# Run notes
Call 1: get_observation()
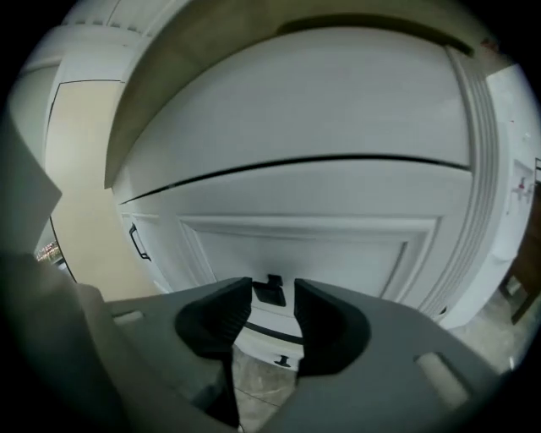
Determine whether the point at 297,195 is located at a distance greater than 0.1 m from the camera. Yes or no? No
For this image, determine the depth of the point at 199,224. 0.113 m
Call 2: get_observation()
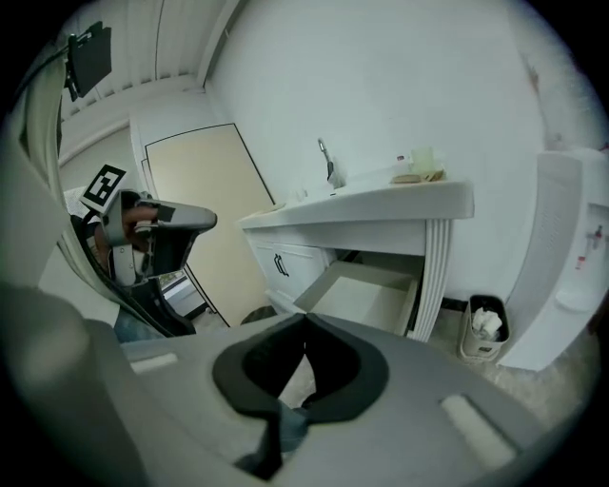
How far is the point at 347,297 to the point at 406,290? 0.163 m
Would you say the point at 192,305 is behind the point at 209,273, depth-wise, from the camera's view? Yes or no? Yes
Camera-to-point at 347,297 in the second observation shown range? 0.395 m
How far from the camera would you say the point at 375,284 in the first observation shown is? 0.072 m
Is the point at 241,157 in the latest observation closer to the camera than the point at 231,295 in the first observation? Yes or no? No
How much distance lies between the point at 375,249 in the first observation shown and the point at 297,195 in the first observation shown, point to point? 0.058 m
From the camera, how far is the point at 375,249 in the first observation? 0.063 m
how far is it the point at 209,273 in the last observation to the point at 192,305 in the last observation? 0.855 m
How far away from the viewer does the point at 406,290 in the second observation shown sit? 0.314 m
